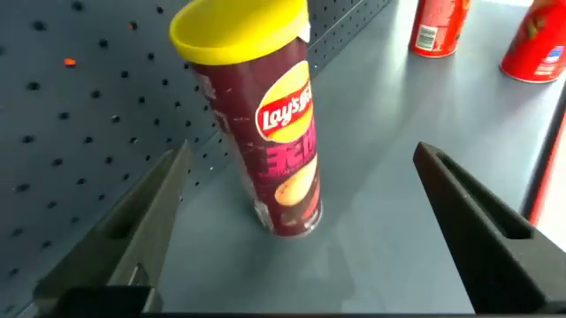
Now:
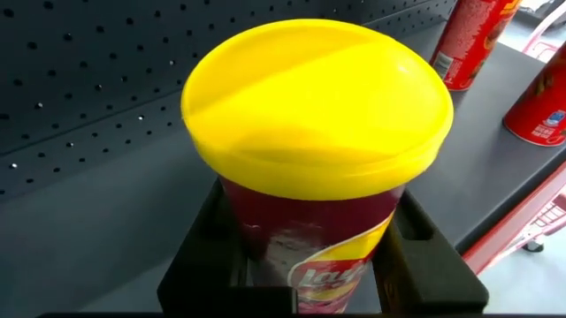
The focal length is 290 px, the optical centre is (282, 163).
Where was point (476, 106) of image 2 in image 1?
[469, 64]
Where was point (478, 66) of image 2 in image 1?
[461, 27]
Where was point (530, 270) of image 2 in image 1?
hidden
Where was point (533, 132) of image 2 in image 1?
[535, 72]
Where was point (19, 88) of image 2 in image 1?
[50, 207]
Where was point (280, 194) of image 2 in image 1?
on the gripper
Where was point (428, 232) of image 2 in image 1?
on the gripper
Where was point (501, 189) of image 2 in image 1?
[533, 135]
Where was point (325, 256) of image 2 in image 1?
moved
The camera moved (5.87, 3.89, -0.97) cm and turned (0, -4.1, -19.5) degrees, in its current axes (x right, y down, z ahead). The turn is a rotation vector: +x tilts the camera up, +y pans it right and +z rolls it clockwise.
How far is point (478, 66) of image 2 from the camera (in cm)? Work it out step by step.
Same point in image 1: (461, 27)
Lens distortion: small
With the camera's turn undone = (461, 27) rotated by (0, 4.1, 19.5) degrees = (529, 94)
Disparity in x = 529 - 478 = 51 px
Pixels from centre = 529 - 282 = 247 px
Depth = (focal length · move right - pixels from centre · move ahead) / disparity = (290 · 5.87 - 247 · (-0.97)) / 51 = (1702.3 - (-239.59)) / 51 = 1941.89 / 51 = 38.1 cm
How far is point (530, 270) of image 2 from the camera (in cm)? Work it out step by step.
Same point in image 1: hidden, so can't triangulate
Depth ≈ 122.0 cm
